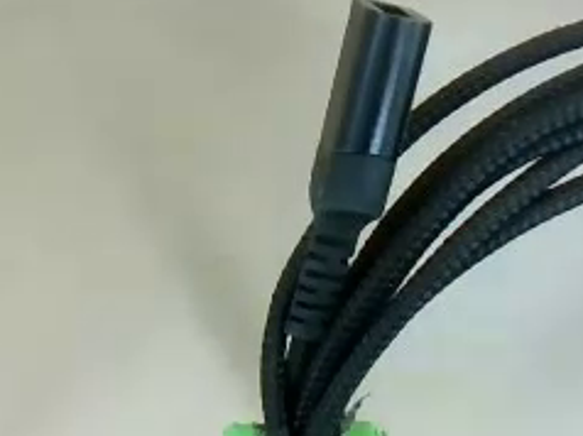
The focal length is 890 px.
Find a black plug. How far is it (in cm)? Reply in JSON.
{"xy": [385, 37], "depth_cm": 11.8}
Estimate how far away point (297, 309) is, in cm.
13.1
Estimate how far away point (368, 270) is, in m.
0.129
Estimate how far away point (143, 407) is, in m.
0.257
